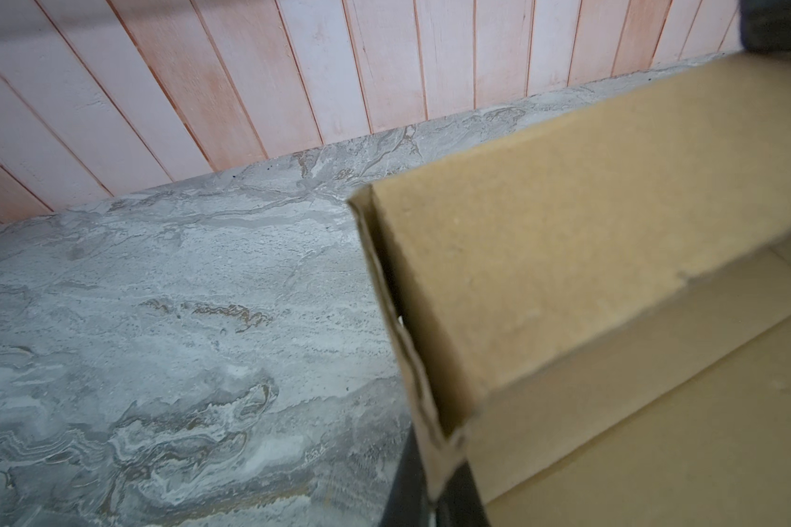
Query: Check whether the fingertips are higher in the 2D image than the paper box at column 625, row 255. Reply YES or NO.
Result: NO
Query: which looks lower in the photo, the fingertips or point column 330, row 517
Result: point column 330, row 517
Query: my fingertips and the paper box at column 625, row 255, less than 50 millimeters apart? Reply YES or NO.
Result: NO
